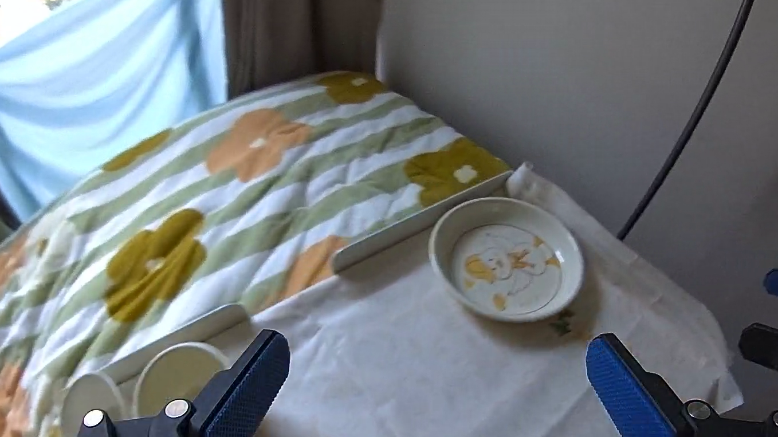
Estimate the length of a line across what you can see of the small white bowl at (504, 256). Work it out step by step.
Physical size ≈ 17.5 cm
Opposite edges: (432, 230), (579, 289)
Apparent size = √((579 - 432)² + (289 - 230)²) = 158 px
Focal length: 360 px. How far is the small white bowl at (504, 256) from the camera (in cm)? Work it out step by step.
Distance = focal length × physical size / apparent size = 360 × 17.5 / 158 = 39.9 cm
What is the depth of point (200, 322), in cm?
27.5
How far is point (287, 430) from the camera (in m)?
0.250
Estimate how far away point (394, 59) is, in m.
1.151
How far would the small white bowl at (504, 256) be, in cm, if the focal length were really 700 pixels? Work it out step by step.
Distance = focal length × physical size / apparent size = 700 × 17.5 / 158 = 77.5 cm
